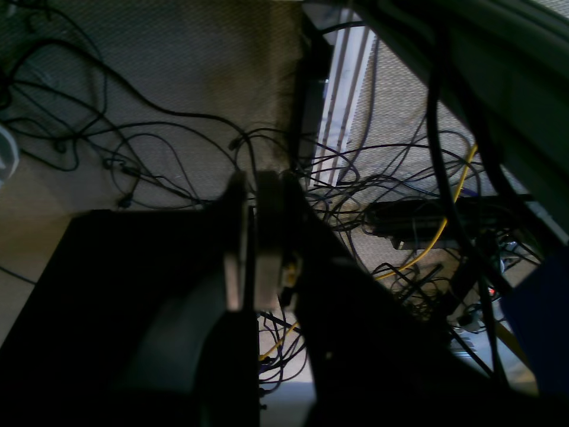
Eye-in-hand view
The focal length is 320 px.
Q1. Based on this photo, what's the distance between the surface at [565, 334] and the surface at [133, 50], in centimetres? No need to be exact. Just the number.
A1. 64

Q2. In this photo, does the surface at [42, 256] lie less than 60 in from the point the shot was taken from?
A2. Yes.

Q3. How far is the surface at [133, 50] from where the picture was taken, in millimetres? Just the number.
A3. 535

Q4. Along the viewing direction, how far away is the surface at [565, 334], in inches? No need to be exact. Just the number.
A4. 6

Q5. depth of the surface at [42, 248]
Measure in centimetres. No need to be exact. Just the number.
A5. 87

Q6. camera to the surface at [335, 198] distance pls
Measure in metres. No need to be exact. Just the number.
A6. 0.80

